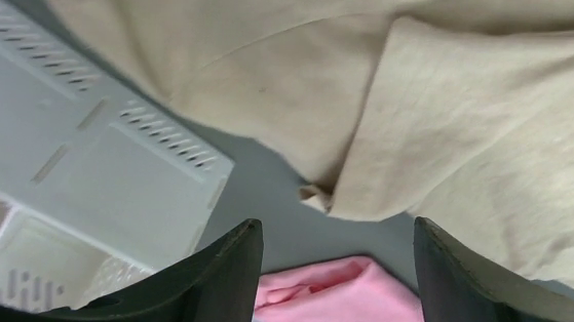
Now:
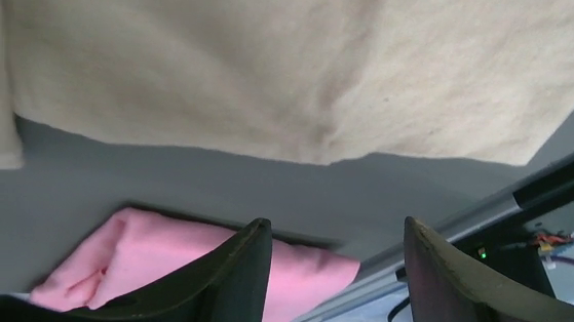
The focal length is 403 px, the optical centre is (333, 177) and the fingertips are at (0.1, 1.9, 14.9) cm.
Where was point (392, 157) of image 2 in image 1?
[565, 286]
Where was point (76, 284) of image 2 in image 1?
[278, 289]
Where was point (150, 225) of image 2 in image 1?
[378, 273]
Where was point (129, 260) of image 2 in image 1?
[350, 291]
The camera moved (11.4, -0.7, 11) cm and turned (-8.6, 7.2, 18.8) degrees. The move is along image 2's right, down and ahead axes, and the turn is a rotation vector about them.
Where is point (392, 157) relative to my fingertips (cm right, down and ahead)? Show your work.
In image 1: (565, 286)
Lens distortion: small
Without the rotation = (565, 286) rotated by (8.6, -7.2, -18.8) degrees = (511, 154)
Shift in x = 511 - 392 = 119 px
Pixels from centre = 511 - 333 = 178 px
Depth = (focal length * move right - pixels from centre * move ahead) / shift = (403 * 11.4 - 178 * 11) / 119 = (4594.2 - 1958) / 119 = 2636.2 / 119 = 22.2 cm
Right of the camera = (x - centre x) * depth / focal length = (392 - 333) * 22.2 / 403 = 3.3 cm
Down from the camera = (y - centre y) * depth / focal length = (157 - 177) * 22.2 / 403 = -1.1 cm
From the fingertips = (right, down, depth) - fingertips = (3.3, -1.1, 22.2) - (0.1, 1.9, 14.9) = (3.2, -3.0, 7.3) cm
Between the fingers? no
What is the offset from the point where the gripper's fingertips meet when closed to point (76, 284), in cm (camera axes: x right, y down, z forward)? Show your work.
In image 1: (278, 289)
Lens distortion: small
Without the rotation = (278, 289) rotated by (8.6, -7.2, -18.8) degrees = (258, 248)
Shift in x = 258 - 76 = 182 px
Pixels from centre = 258 - 333 = -75 px
Depth = (focal length * move right - pixels from centre * move ahead) / shift = (403 * 11.4 - (-75) * 11) / 182 = (4594.2 - (-825)) / 182 = 5419.2 / 182 = 29.8 cm
Right of the camera ~ -19.3 cm
Down from the camera ~ 8.1 cm
From the fingertips = (right, down, depth) - fingertips = (-19.3, 8.1, 29.8) - (0.1, 1.9, 14.9) = (-19.4, 6.2, 14.9) cm
Between the fingers? no
